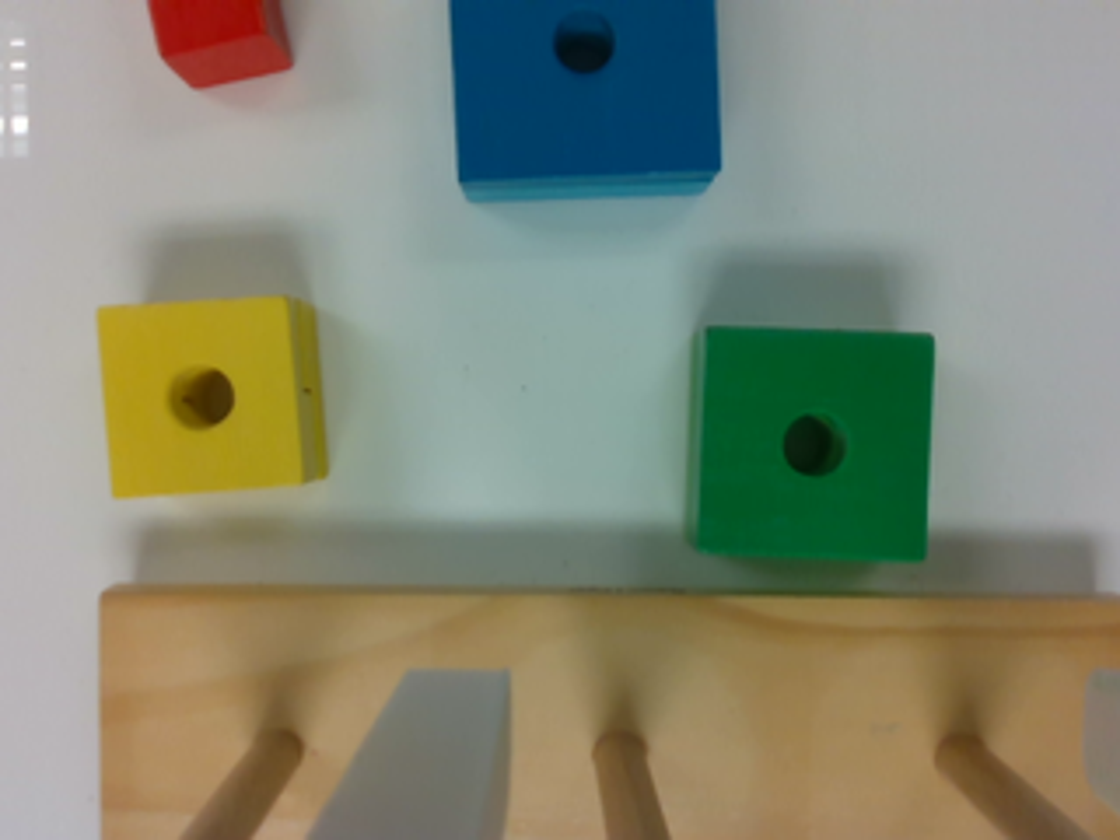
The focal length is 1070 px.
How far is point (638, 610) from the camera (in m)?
0.289
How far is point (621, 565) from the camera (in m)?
0.309
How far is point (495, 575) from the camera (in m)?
0.309
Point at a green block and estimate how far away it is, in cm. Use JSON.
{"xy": [810, 418], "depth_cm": 29.2}
